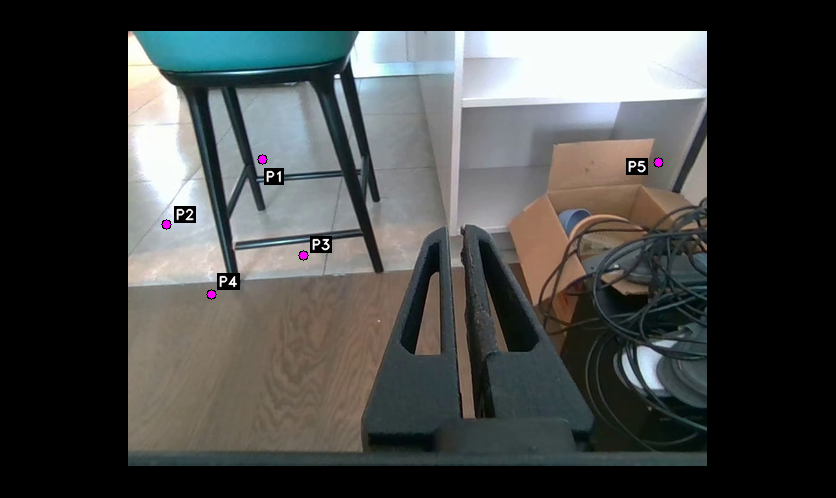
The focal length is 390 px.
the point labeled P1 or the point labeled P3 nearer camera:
The point labeled P3
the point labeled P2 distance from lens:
1.3 meters
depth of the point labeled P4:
1.0 meters
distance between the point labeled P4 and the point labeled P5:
1.2 meters
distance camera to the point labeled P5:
1.0 meters
